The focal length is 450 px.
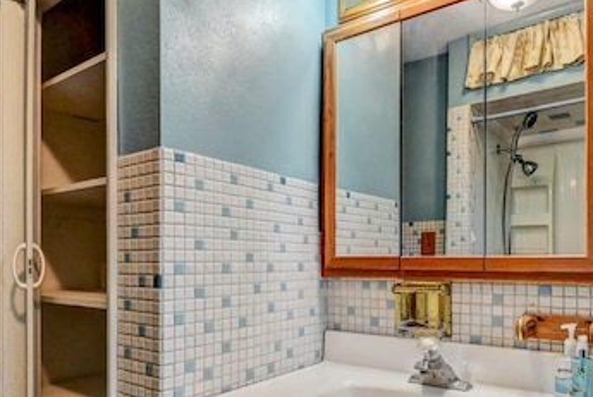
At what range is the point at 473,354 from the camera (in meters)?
1.11

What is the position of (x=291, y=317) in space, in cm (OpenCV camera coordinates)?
(-1, 34, 128)

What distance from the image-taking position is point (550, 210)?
3.43 feet

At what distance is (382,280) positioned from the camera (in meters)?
1.32

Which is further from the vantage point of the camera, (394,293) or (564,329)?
(394,293)

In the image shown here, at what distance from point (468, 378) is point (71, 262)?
4.44 ft

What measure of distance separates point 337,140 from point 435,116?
31cm

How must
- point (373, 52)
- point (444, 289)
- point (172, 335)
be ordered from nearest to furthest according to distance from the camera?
point (172, 335) < point (444, 289) < point (373, 52)

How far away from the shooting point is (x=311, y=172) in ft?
4.65

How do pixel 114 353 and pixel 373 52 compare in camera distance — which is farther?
pixel 373 52

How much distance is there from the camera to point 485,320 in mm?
1115

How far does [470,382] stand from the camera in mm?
1101

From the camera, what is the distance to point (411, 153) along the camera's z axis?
130cm

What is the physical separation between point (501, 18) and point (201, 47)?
74 centimetres

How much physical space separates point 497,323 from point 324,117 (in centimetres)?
79

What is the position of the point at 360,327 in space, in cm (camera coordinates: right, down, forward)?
(20, 39, 134)

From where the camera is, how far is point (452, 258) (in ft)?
3.85

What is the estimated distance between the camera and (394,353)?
125 centimetres

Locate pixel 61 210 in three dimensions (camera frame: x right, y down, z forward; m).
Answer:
(-0.82, 0.05, 1.63)

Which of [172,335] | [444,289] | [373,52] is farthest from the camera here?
[373,52]

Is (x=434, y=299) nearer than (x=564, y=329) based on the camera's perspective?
No

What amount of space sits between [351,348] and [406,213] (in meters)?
0.44

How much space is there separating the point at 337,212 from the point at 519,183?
0.52m
